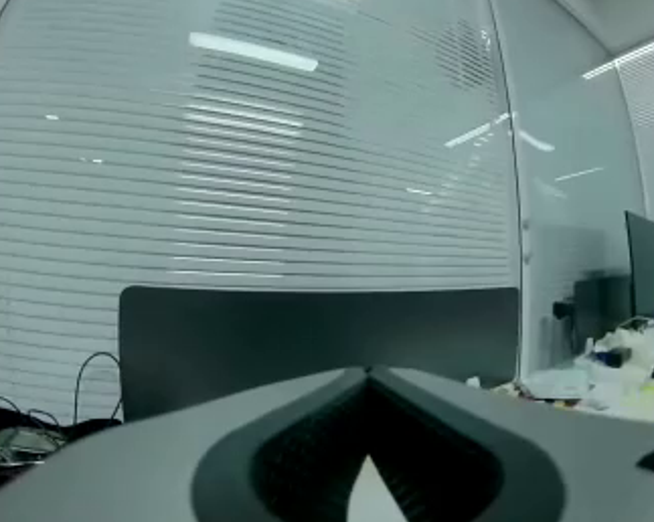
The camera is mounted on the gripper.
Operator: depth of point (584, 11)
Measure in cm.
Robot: 100.0 centimeters
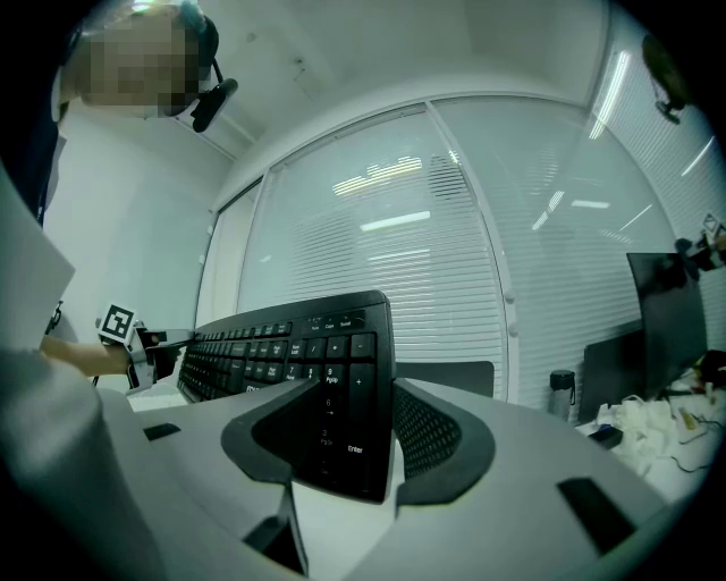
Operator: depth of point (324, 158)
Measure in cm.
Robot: 87.5 centimeters
